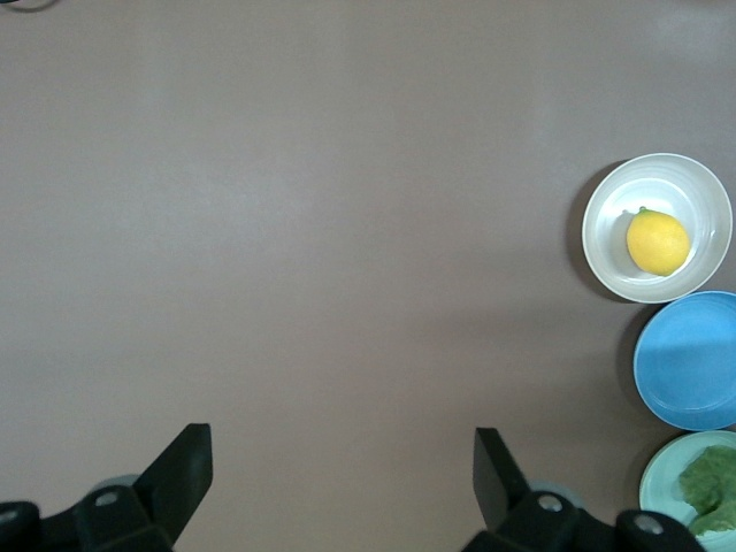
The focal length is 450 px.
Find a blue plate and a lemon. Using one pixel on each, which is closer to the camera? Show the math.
Blue plate: pixel (685, 347), depth: about 62.2 cm
Lemon: pixel (658, 242), depth: about 54.5 cm
Comparison: 54.5 < 62.2
Closer to the camera: lemon
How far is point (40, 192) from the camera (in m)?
0.608
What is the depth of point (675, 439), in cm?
62.8
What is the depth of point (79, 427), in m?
0.644
